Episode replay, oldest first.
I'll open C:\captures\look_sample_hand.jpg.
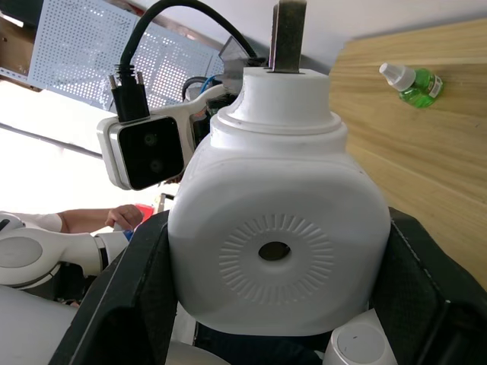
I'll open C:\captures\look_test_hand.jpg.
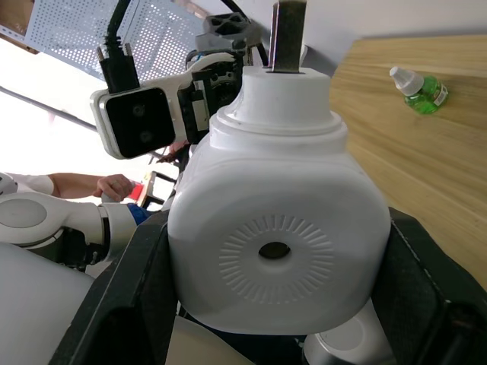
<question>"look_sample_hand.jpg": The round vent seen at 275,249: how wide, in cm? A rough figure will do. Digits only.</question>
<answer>3</answer>
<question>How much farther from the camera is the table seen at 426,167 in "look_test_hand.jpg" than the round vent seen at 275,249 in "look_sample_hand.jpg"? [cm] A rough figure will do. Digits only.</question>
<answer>30</answer>
